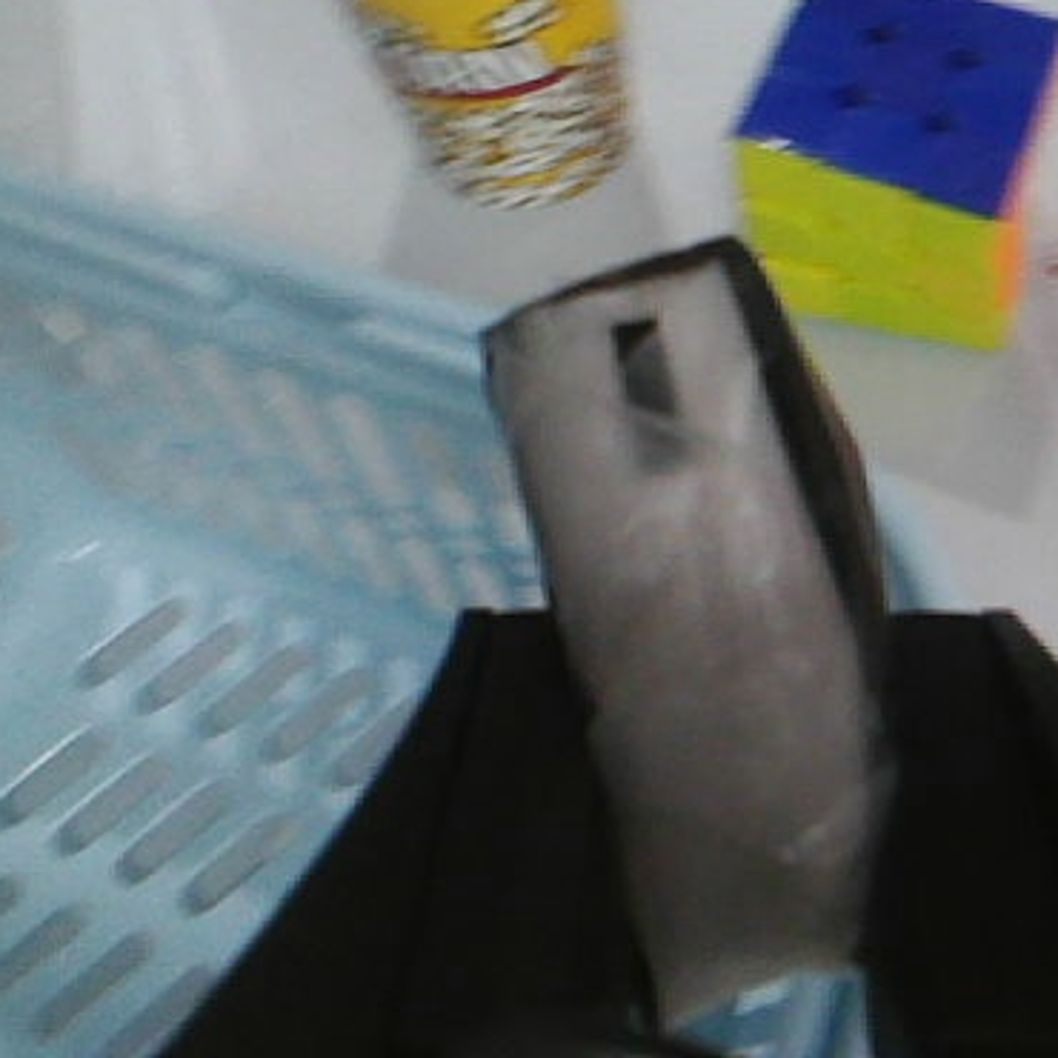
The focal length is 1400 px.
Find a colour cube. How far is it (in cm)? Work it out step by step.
Pixel: (887, 127)
Endpoints: (740, 118), (1020, 176)
Span in the image = sqrt((1020 - 740)**2 + (176 - 118)**2) = 286 px
Real span ~ 8.9 cm
Distance from the camera = focal length * real span / span in the image = 1400 * 8.9 / 286 = 43.6 cm
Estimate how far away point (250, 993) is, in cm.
7.5
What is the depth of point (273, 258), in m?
0.308
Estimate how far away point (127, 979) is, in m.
0.401
